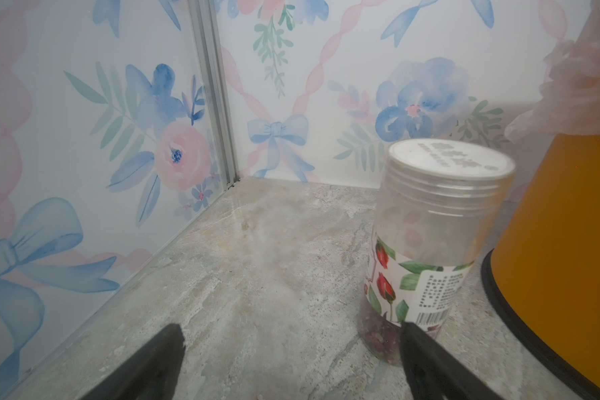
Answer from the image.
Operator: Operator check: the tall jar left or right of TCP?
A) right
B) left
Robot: A
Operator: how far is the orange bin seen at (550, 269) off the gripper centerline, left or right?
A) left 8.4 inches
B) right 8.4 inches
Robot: B
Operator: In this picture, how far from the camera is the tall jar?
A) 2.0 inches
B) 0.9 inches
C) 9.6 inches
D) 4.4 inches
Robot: D
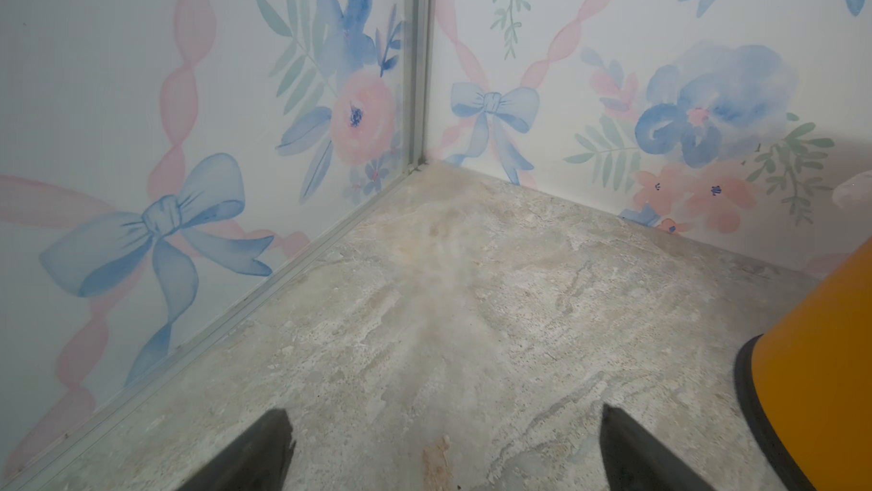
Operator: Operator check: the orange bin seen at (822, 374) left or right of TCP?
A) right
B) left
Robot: A
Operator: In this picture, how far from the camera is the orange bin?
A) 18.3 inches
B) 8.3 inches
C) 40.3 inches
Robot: B
